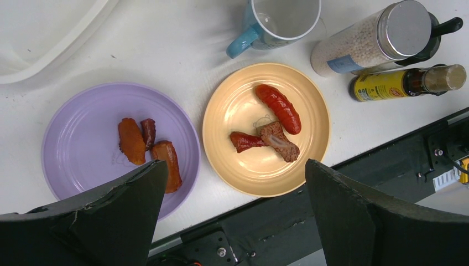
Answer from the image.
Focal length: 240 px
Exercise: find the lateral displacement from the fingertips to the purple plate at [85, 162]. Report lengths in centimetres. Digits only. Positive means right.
-20.8

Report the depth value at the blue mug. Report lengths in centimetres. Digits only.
34.3

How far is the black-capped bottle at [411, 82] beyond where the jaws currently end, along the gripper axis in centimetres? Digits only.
16.1

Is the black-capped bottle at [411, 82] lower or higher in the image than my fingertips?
higher

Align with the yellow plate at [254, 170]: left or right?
right

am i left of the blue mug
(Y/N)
Y

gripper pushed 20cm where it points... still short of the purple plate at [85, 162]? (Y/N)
N

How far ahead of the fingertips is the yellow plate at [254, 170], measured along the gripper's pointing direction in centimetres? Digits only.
11.7

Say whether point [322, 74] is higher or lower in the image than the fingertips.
higher

